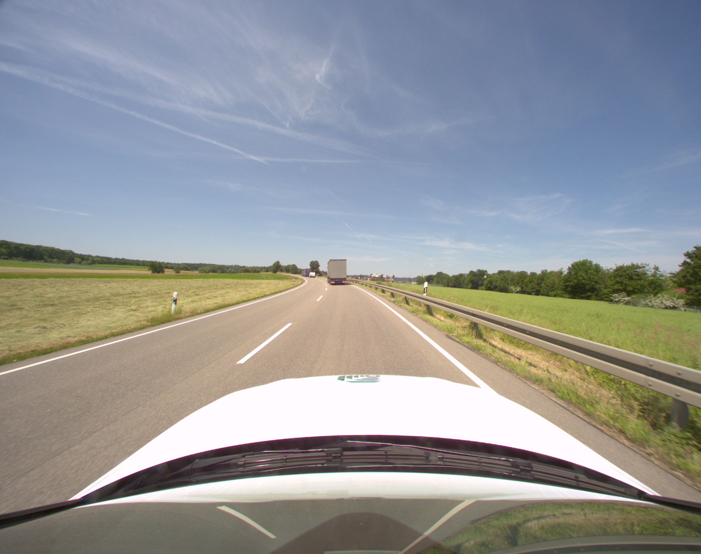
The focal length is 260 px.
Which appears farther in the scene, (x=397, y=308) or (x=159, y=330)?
(x=397, y=308)

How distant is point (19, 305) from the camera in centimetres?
1770

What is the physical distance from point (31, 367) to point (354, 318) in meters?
7.44

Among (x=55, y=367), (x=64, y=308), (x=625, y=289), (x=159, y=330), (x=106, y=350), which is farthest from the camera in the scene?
(x=625, y=289)

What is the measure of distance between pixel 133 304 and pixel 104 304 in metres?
2.41

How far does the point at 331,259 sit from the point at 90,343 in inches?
1320

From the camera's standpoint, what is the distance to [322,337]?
21.4 feet

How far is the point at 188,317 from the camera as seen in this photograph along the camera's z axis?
10530mm

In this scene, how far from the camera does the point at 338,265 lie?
39847 millimetres

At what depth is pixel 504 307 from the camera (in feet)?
60.7

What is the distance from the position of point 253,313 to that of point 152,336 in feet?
14.8

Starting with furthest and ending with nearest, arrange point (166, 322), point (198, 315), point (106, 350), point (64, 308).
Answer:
point (64, 308) > point (198, 315) > point (166, 322) > point (106, 350)

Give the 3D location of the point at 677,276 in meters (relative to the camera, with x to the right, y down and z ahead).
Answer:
(56.15, 0.11, 45.74)

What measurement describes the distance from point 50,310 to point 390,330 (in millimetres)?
22167

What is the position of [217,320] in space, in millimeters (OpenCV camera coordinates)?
(-5149, 1646, 9750)

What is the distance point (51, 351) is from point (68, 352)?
409mm

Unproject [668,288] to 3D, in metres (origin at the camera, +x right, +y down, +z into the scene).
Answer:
(93.52, 3.77, 78.35)

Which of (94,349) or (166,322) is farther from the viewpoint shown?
(166,322)

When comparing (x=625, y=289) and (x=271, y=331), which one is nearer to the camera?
(x=271, y=331)

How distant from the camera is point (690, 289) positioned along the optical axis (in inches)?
1756

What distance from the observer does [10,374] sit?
14.4 feet

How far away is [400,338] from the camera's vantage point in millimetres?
6333

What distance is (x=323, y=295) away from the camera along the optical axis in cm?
2150
